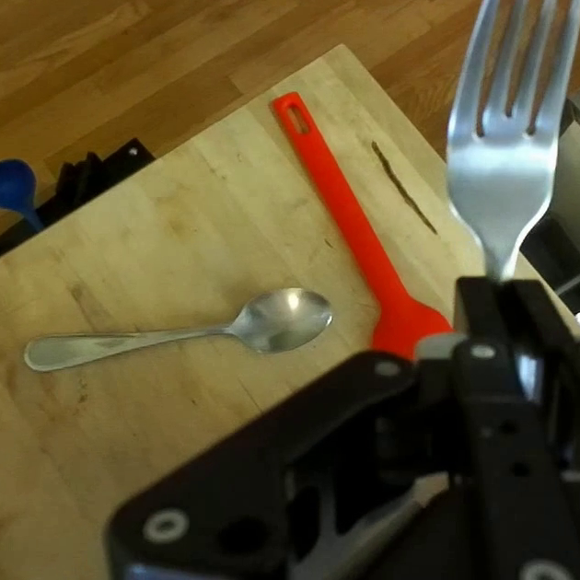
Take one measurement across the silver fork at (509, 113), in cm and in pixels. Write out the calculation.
Real span ≈ 2.8 cm
Opposite edges: (453, 103), (561, 122)
Apparent span = √((561 − 453)² + (122 − 103)²) = 110 px
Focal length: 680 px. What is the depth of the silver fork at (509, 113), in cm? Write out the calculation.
Distance = focal length × real span / apparent span = 680 × 2.8 / 110 = 17.3 cm
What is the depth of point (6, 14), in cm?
148.9
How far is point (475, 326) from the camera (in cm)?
14.2
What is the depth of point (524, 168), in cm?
17.4
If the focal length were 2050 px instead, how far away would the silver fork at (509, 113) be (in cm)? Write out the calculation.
Distance = focal length × real span / apparent span = 2050 × 2.8 / 110 = 52.2 cm
